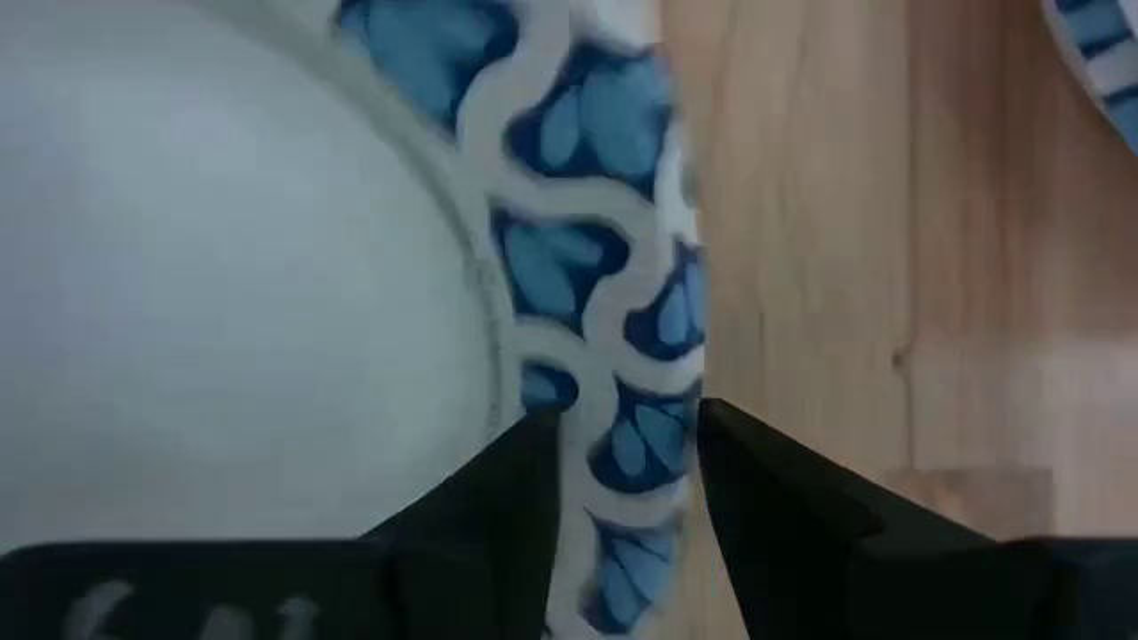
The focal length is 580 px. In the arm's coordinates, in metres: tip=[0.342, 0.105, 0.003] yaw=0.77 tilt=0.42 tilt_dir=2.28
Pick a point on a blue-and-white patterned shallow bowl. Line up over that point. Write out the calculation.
Blue-and-white patterned shallow bowl: pixel (1092, 45)
Spot straight below the gripper: (627, 426)
Error right in the image ≈ 0.098 m
Error up in the image ≈ 0.078 m
Image right, in the arm's axes = (cos(yaw), sin(yaw)) = (cos(0.77), sin(0.77)) = (0.718, 0.696)
Image up, in the arm's axes = (-sin(yaw), cos(yaw)) = (-0.696, 0.718)
Move = error right × image right + error up × image up = 0.098 × (0.718, 0.696) + 0.078 × (-0.696, 0.718) = (0.016, 0.124) m
New position = tip + move = (0.342, 0.105) + (0.016, 0.124) = (0.358, 0.229) m
Distance to move = √(0.016² + 0.124²) = 0.125 m
Lined up to begin with (within 0.02 m)? 0.125 ≥ 0.02, so no
